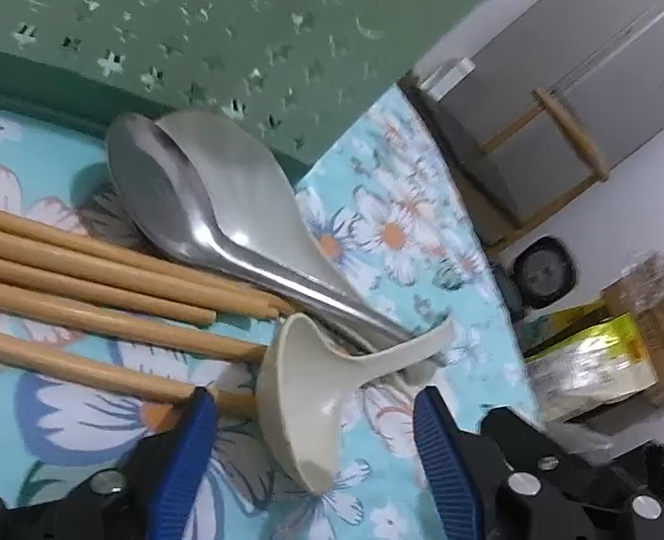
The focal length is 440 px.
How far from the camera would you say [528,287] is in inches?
64.19

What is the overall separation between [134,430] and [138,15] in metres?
0.14

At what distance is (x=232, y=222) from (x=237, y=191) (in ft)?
0.06

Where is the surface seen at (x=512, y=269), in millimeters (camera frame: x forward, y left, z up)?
(1698, -737, 9)

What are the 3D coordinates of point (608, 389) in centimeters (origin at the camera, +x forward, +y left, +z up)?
(123.3, -93.7, -38.4)

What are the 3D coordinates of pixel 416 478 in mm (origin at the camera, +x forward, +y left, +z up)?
(174, -38, -90)

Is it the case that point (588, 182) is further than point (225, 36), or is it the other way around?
point (588, 182)

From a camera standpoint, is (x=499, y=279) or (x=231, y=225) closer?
(x=231, y=225)

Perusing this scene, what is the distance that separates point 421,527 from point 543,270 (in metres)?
1.64

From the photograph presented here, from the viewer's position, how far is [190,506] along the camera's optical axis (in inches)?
3.26

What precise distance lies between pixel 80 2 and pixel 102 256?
9.3cm

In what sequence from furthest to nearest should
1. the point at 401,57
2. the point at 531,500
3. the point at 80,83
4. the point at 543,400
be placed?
the point at 543,400 → the point at 401,57 → the point at 80,83 → the point at 531,500

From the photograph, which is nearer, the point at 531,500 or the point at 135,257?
the point at 531,500

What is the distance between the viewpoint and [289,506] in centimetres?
12.7

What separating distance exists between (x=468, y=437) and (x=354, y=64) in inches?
5.79

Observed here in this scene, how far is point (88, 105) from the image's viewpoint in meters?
0.15

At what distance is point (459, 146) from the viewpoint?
3.402 feet

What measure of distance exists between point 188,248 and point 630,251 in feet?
7.26

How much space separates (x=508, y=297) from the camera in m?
1.56

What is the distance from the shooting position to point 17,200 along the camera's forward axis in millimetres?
118

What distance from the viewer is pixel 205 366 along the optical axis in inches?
5.46

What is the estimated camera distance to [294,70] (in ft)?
0.55

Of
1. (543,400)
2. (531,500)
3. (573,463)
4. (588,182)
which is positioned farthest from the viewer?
(543,400)
